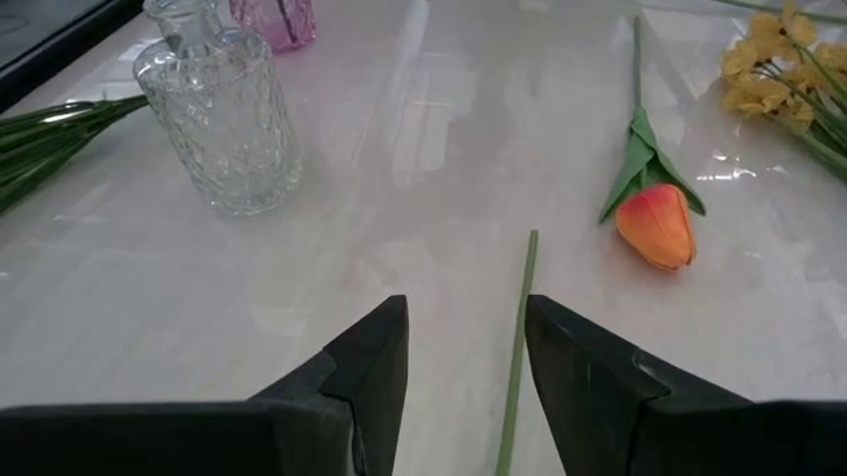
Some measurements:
### Ignore everything else; how wide is the orange tulip?
Options: 1.1 cm | 2.9 cm | 4.9 cm | 1.8 cm
2.9 cm

### Along whichever side is longest, how long is the orange tulip?
Options: 4.1 cm | 7.6 cm
4.1 cm

### What distance is the orange tulip from the camera at?
Options: 33.8 cm | 21.1 cm | 86.9 cm | 54.2 cm
21.1 cm

### If I drew a straight line from the green stem @ (510,418) to the pink vase @ (281,19), how long would it be?
Options: 55.7 cm | 38.1 cm | 118.8 cm | 81.3 cm
38.1 cm

